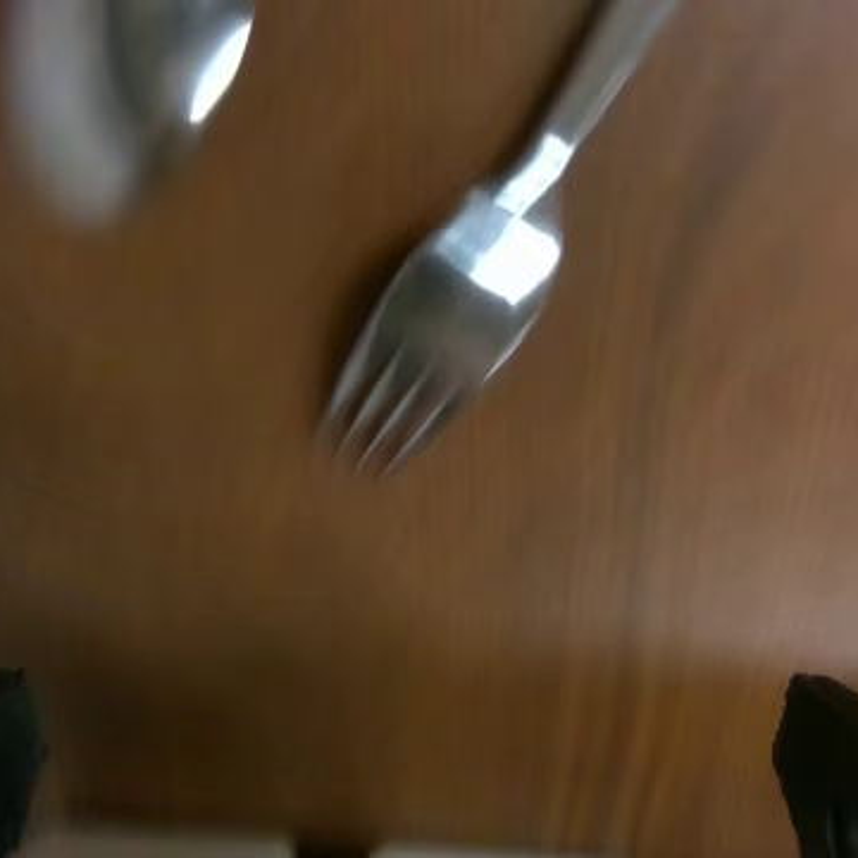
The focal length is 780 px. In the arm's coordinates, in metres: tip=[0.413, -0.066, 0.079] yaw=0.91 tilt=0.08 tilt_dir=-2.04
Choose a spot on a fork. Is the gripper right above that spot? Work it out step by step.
Fork: pixel (463, 301)
Going straight down, the gripper lands at: (434, 417)
Error right in the picture ≈ 0.005 m
Error up in the picture ≈ 0.026 m
Picture right, in the arm's axes = (cos(yaw), sin(yaw)) = (cos(0.91), sin(0.91)) = (0.614, 0.790)
Picture up, in the arm's axes = (-sin(yaw), cos(yaw)) = (-0.790, 0.614)
Move = error right * picture right + error up * picture up = 0.005 * (0.614, 0.790) + 0.026 * (-0.790, 0.614) = (-0.017, 0.020) m
Goal = tip + move = (0.413, -0.066) + (-0.017, 0.020) = (0.396, -0.046) m
Distance to move = sqrt((-0.017)^2 + 0.020^2) = 0.026 m
Lined up (within 0.02 m)? 0.026 >= 0.02, so no
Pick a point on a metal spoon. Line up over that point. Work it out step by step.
Metal spoon: pixel (117, 63)
Going straight down, the gripper lands at: (434, 417)
Error right in the picture ≈ -0.062 m
Error up in the picture ≈ 0.071 m
Picture right, in the arm's axes = (cos(yaw), sin(yaw)) = (cos(0.91), sin(0.91)) = (0.614, 0.790)
Picture up, in the arm's axes = (-sin(yaw), cos(yaw)) = (-0.790, 0.614)
Move = error right * picture right + error up * picture up = -0.062 * (0.614, 0.790) + 0.071 * (-0.790, 0.614) = (-0.094, -0.005) m
Goal = tip + move = (0.413, -0.066) + (-0.094, -0.005) = (0.319, -0.071) m
Distance to move = sqrt((-0.094)^2 + (-0.005)^2) = 0.094 m
Lined up to begin with (within 0.02 m)? 0.094 >= 0.02, so no
